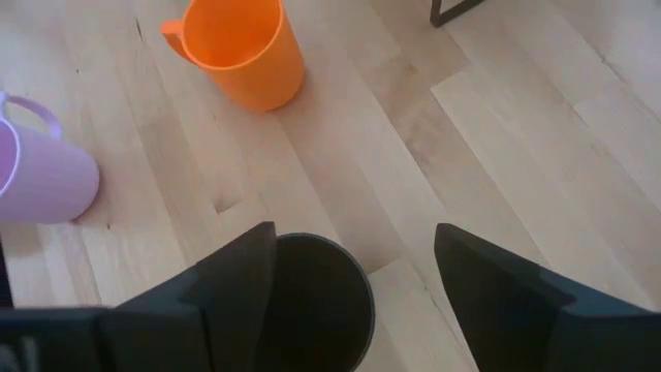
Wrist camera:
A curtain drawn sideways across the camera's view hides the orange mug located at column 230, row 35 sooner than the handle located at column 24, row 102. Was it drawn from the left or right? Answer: Right.
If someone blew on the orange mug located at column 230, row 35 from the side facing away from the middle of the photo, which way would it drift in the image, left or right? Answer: Right.
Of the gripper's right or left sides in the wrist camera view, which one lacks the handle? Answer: Right.
